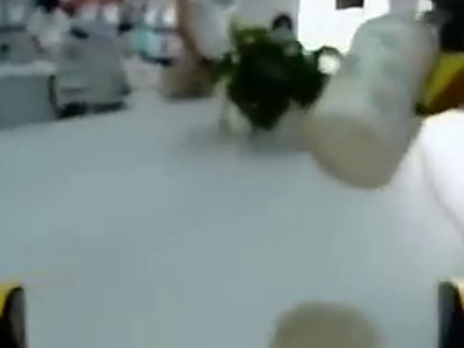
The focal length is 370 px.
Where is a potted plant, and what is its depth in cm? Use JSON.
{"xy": [271, 76], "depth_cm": 86.2}
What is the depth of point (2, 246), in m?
0.432
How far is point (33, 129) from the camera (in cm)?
103.1
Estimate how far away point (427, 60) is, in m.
0.179
